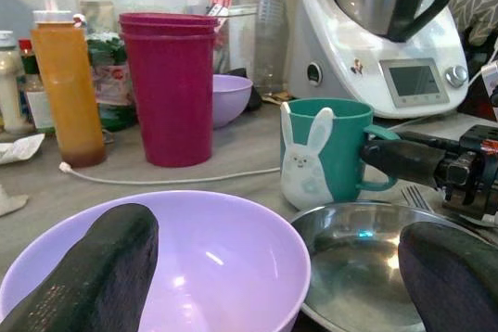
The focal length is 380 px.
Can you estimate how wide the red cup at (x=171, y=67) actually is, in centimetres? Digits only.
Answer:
9
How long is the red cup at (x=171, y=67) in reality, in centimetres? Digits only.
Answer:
14
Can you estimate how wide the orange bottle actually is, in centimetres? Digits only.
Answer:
5
